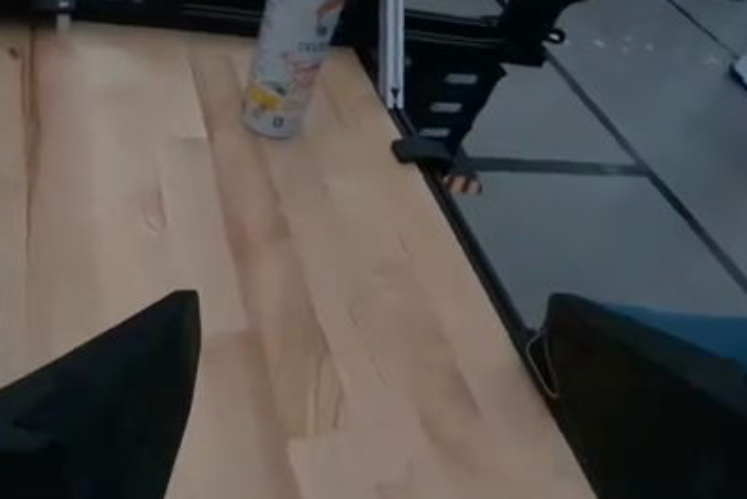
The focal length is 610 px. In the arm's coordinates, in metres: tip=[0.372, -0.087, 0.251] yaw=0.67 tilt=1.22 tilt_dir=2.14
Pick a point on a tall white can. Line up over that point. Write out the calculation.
Tall white can: at (294, 12)
Going straight down, the gripper lands: below the image
Offset right in the image ≈ -0.014 m
Offset up in the image ≈ 0.381 m
Image right, in the arm's axes = (cos(yaw), sin(yaw)) = (cos(0.67), sin(0.67)) = (0.784, 0.621)
Image up, in the arm's axes = (-sin(yaw), cos(yaw)) = (-0.621, 0.784)
Move = offset right × image right + offset up × image up = -0.014 × (0.784, 0.621) + 0.381 × (-0.621, 0.784) = (-0.248, 0.290) m
Target = tip + move = (0.372, -0.087) + (-0.248, 0.290) = (0.124, 0.203) m
Length of the move = √((-0.248)² + 0.290²) = 0.382 m
Lined up before moving (within 0.02 m)? 0.382 ≥ 0.02, so no
